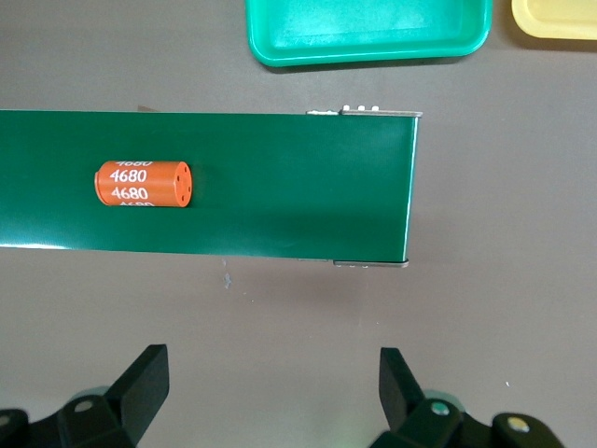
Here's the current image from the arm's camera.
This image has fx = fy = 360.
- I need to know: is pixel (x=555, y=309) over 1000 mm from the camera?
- no
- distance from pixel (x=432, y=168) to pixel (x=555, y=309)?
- approx 250 mm
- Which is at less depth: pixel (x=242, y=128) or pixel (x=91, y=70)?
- Going with pixel (x=242, y=128).
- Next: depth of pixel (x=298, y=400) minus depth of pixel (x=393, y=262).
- My estimate is 129 mm.
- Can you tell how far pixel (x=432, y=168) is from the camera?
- About 429 mm.
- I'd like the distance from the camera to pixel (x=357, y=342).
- 489 mm.
